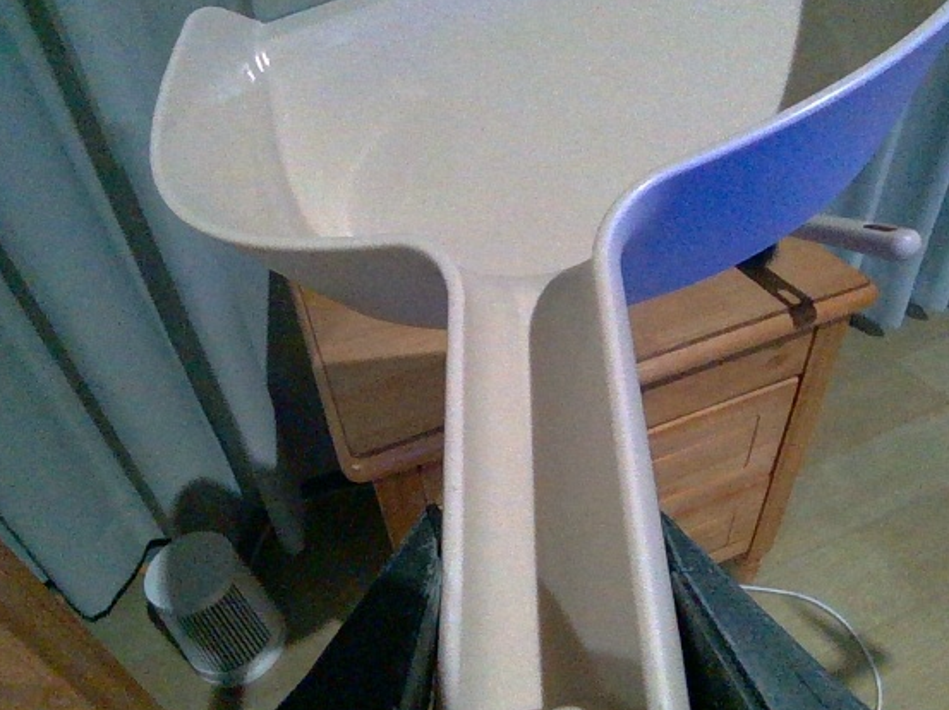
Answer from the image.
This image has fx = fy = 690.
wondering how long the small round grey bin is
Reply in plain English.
It's about 21.2 centimetres long.
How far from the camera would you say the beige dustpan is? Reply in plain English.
Depth: 21.8 centimetres.
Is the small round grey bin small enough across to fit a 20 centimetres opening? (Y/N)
Y
